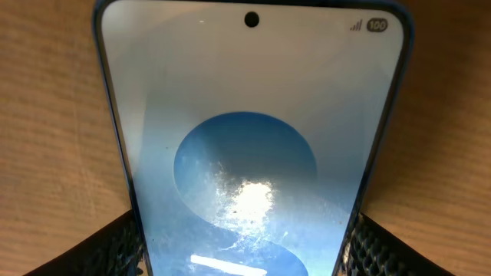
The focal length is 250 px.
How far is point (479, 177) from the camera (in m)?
0.084
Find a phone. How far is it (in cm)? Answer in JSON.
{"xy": [253, 83], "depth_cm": 6.3}
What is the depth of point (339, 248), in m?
0.088
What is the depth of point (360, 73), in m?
0.061
